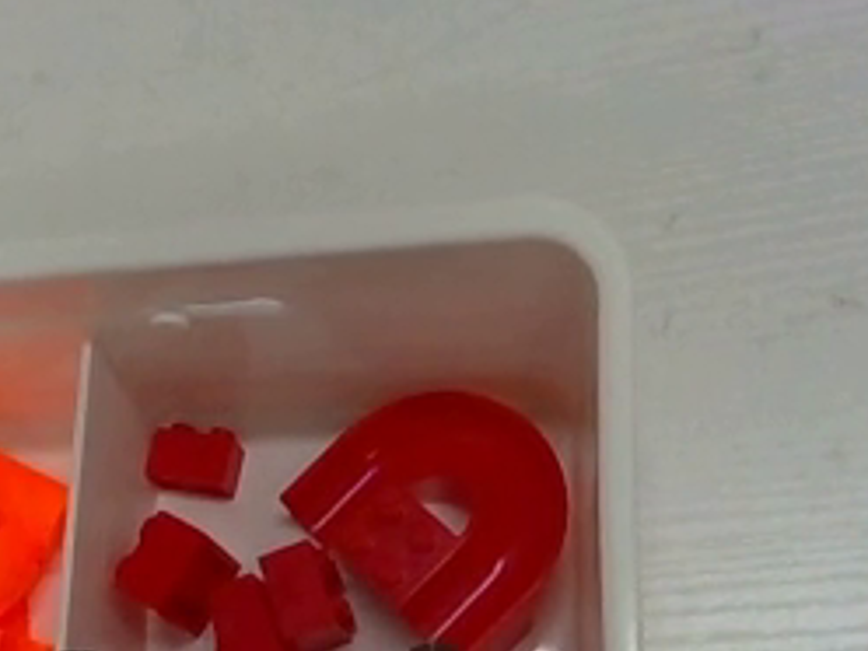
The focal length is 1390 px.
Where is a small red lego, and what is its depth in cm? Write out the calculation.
Position in the image: (176, 568)
Edges: (154, 606), (198, 534)
Apparent span = sqrt((198 - 154)**2 + (606 - 534)**2) = 84 px
True span ~ 1.4 cm
Depth = focal length * true span / apparent span = 1390 * 1.4 / 84 = 23.2 cm
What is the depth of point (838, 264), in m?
0.252
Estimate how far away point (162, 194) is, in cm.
29.2
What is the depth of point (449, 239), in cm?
20.2
